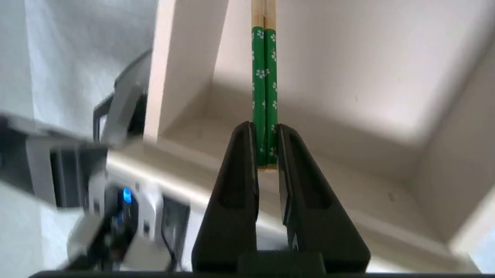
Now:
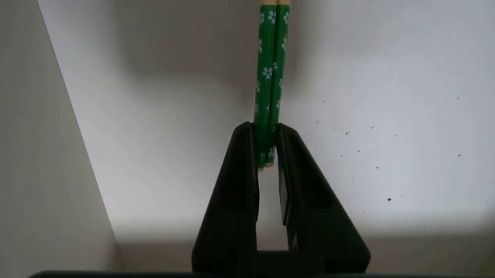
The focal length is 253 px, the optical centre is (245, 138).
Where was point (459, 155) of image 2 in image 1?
[395, 81]
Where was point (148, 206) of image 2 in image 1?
[232, 63]
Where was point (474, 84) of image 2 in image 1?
[406, 40]
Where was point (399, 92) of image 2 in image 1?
[367, 33]
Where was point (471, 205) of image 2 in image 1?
[400, 120]
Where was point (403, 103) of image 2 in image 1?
[368, 40]
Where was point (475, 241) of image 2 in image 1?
[401, 151]
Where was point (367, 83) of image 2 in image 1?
[353, 24]
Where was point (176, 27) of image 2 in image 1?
out of view
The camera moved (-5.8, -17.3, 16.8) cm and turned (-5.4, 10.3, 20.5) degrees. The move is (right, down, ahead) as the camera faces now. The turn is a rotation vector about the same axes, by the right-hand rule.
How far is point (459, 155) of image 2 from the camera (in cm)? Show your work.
In image 1: (395, 81)
Lens distortion: small
Without the rotation = (395, 81) rotated by (5.4, -10.3, -20.5) degrees = (312, 22)
Shift in x = 312 - 459 = -147 px
Pixels from centre = 312 - 245 = 67 px
Depth = (focal length * move right - pixels from centre * move ahead) / shift = (253 * (-5.8) - 67 * 16.8) / (-147) = (-1467.4 - 1125.6) / (-147) = -2593 / (-147) = 17.6 cm
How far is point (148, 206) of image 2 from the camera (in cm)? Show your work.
In image 1: (232, 63)
Lens distortion: small
Without the rotation = (232, 63) rotated by (5.4, -10.3, -20.5) degrees = (153, 52)
Shift in y = 52 - 206 = -154 px
Pixels from centre = 52 - 138 = -86 px
Depth = (focal length * move down - pixels from centre * move ahead) / shift = (253 * (-17.3) - (-86) * 16.8) / (-154) = (-4376.9 - (-1444.8)) / (-154) = -2932.1 / (-154) = 19.0 cm
